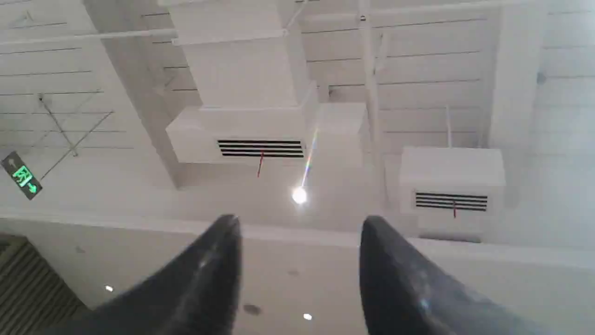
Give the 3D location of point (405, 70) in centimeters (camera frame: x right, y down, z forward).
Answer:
(30.3, -24.7, 117.6)

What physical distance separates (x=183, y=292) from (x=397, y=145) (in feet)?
4.325

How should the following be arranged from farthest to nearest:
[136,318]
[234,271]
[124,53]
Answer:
[124,53]
[234,271]
[136,318]

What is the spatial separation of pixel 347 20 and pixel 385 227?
1.088m

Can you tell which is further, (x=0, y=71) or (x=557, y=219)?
(x=0, y=71)

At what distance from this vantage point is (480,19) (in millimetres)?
1046

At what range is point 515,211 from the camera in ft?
3.879

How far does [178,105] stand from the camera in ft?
4.926

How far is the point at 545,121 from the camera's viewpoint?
1.248 m

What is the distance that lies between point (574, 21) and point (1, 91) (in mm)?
2024

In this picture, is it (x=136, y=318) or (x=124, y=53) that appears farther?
(x=124, y=53)

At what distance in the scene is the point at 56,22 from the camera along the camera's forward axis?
1.355 metres

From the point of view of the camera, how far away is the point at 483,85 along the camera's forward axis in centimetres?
114.9

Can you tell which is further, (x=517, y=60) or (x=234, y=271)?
(x=517, y=60)

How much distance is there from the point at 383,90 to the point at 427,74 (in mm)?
130

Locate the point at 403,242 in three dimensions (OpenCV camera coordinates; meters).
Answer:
(0.025, 0.020, 0.100)

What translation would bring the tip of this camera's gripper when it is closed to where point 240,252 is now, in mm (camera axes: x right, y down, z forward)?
(-18, 0, -7)

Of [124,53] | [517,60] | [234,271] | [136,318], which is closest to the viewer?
[136,318]

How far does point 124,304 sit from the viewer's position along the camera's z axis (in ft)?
0.231

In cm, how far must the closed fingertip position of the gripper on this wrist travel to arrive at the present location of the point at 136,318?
6.2

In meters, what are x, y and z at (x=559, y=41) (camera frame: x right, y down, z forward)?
(0.695, -0.307, 1.107)

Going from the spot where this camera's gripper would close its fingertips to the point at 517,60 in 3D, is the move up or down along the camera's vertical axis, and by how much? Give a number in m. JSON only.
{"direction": "up", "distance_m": 0.247}

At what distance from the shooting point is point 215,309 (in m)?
0.088

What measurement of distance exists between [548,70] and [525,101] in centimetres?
24.7

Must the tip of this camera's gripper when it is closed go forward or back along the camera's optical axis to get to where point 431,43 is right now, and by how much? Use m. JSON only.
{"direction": "forward", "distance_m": 0.992}

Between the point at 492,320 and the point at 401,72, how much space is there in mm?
1178

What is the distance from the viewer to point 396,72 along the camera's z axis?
1187mm
